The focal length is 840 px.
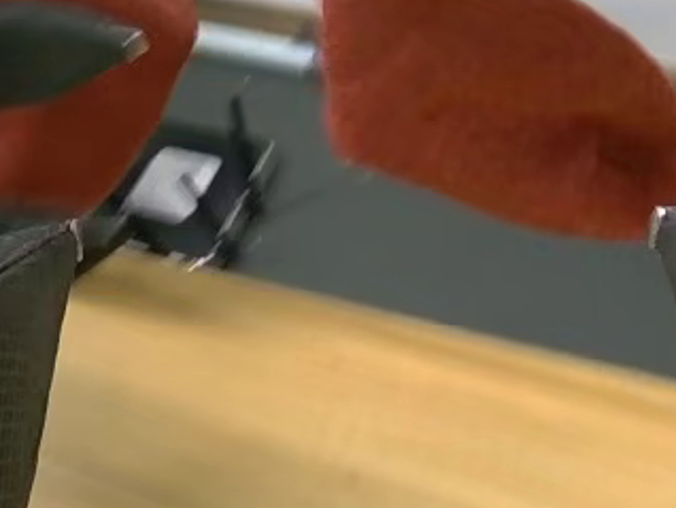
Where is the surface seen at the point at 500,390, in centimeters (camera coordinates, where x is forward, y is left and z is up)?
(30.3, -5.7, -4.7)

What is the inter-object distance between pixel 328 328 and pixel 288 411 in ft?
0.120

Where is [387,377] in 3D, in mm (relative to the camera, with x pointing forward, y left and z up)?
(320, -18, -45)

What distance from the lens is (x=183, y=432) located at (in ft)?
1.070

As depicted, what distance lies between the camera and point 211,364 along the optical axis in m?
0.339

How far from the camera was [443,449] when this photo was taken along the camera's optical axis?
0.302m

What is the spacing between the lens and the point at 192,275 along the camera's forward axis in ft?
1.193

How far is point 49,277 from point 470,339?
0.791ft

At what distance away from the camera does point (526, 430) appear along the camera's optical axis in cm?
29.6

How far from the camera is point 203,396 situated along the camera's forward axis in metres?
0.333

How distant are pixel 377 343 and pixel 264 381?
46 millimetres

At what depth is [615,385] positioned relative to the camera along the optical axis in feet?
0.964

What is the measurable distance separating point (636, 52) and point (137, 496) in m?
0.231

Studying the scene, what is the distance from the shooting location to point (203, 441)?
32.3 cm

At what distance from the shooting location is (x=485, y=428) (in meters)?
0.300

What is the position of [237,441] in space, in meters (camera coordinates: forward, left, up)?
(0.321, 0.038, -0.069)

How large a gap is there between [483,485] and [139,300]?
0.161 metres
